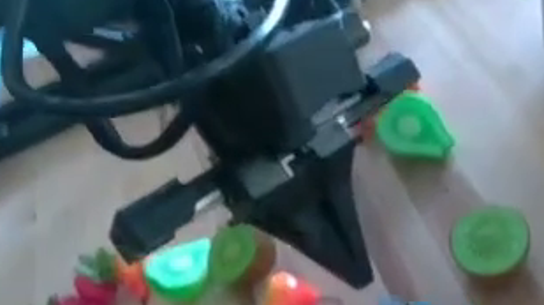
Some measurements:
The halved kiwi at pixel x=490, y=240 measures 2 in across.
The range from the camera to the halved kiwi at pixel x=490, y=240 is 14 in.
